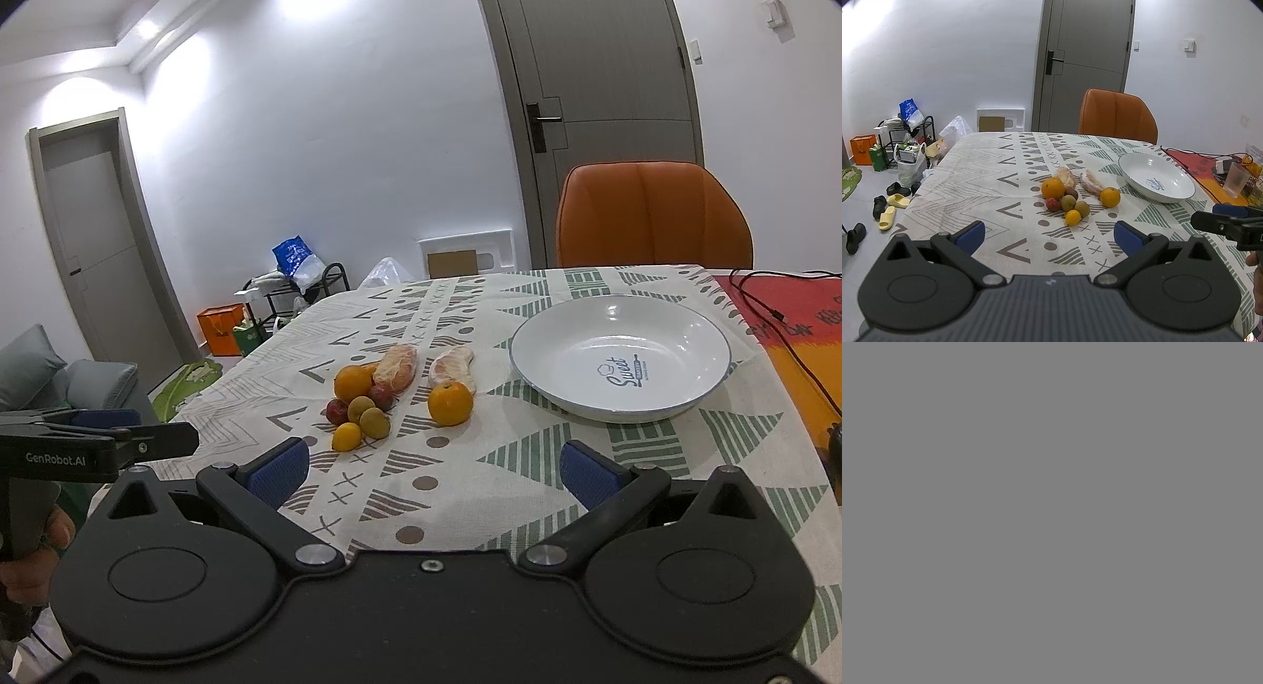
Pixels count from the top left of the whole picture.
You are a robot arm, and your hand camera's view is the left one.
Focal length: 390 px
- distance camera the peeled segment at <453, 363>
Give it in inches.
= 15.5
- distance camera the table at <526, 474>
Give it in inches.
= 10.3
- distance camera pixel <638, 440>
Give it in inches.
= 10.3
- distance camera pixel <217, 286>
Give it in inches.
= 95.0
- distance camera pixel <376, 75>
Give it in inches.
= 60.1
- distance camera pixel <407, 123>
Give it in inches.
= 63.9
